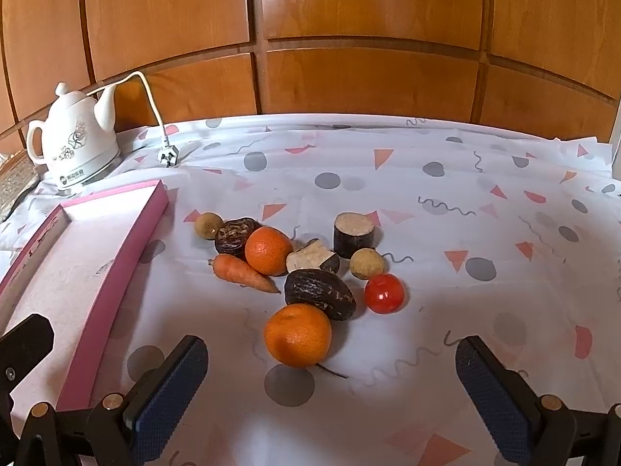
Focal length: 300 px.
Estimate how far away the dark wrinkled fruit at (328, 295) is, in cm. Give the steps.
Physical size ~ 4.7 cm
Edges: (286, 279), (355, 305)
Apparent size = sqrt((355 - 286)**2 + (305 - 279)**2) = 74 px
Distance from the camera = focal length * physical size / apparent size = 300 * 4.7 / 74 = 19.1 cm
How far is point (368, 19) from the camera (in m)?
0.374
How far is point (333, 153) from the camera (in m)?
0.366
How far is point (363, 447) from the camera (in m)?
0.136
